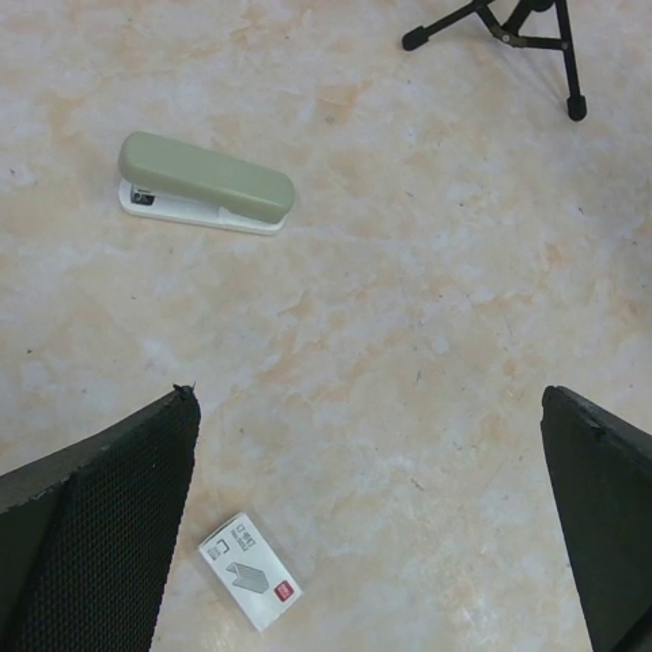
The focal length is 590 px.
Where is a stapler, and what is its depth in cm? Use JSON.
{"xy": [186, 184], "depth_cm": 34.7}
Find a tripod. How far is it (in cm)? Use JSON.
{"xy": [503, 33], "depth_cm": 51.6}
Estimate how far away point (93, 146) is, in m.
0.385
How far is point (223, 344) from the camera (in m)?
0.366
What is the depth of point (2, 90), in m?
0.379
